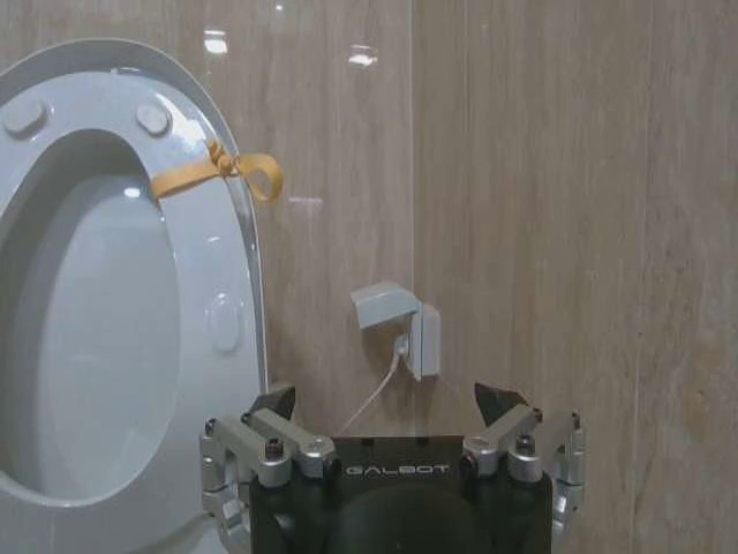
Question: which one is more distant the point at (257, 59) or the point at (144, 245)
Answer: I think the point at (257, 59).

Question: Give me the range from the camera to the point at (39, 347). In centimetres, please.
Answer: The depth is 41.7 centimeters.

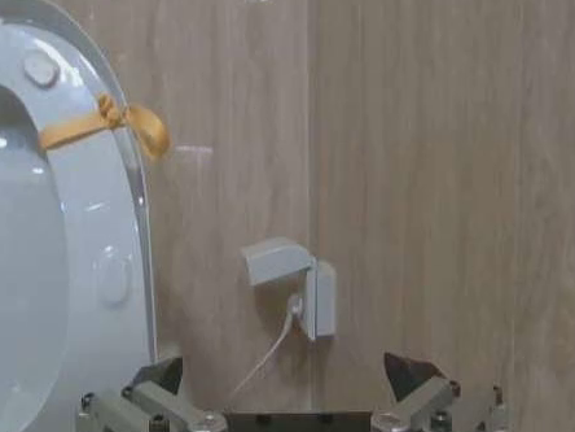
Question: which one is more distant the point at (20, 330) or the point at (222, 126)
Answer: I think the point at (222, 126).

Question: Give me the range from the camera to the point at (55, 253). In centimetres, please.
Answer: The depth is 49.9 centimeters.

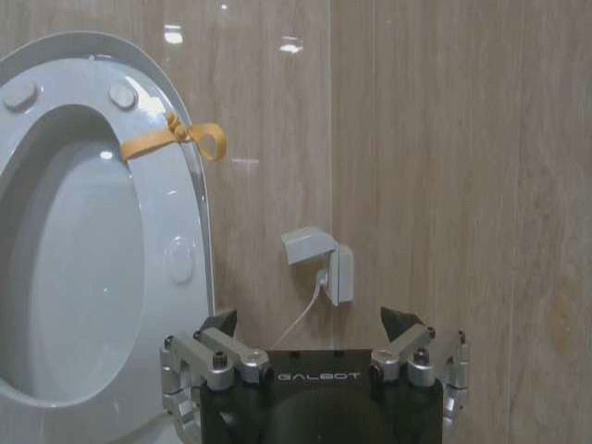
Question: which one is more distant the point at (163, 280) or the point at (435, 89)
Answer: I think the point at (435, 89).

Question: Give me the range from the camera to the point at (431, 70). In centimetres, please.
Answer: The depth is 47.0 centimeters.

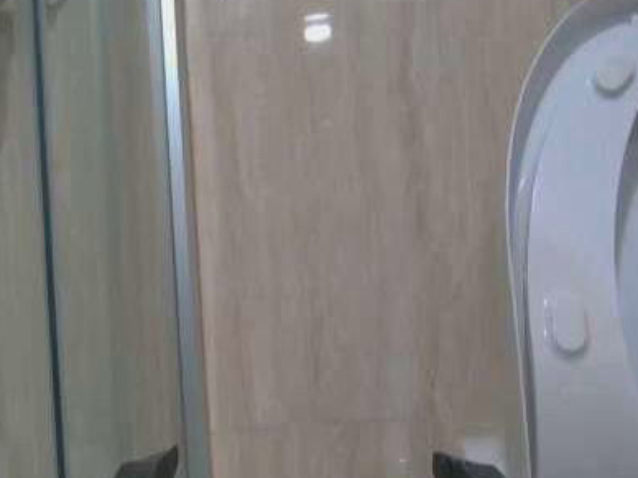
Question: which one is more distant the point at (492, 56) or the point at (599, 399)
Answer: I think the point at (492, 56).

Question: Give me the range from the camera to the point at (569, 74). In centimetres, please.
Answer: The depth is 60.6 centimeters.

